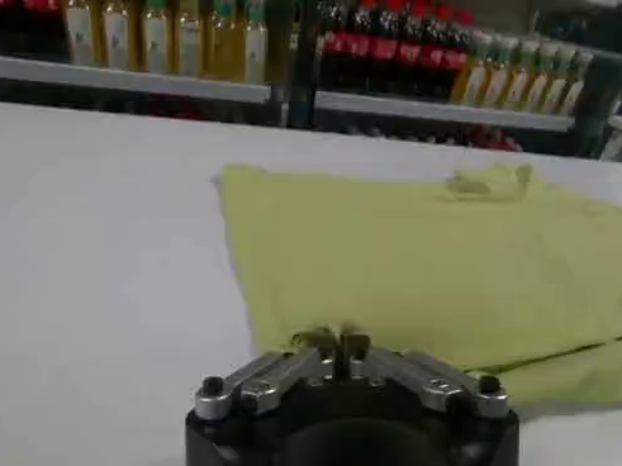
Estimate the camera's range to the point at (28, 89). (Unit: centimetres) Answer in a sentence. The z-distance from the camera to the point at (28, 89) is 104.4 centimetres.
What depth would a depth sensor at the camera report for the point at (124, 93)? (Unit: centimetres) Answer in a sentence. The camera sees the point at (124, 93) at a depth of 108.2 centimetres.
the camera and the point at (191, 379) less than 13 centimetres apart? No
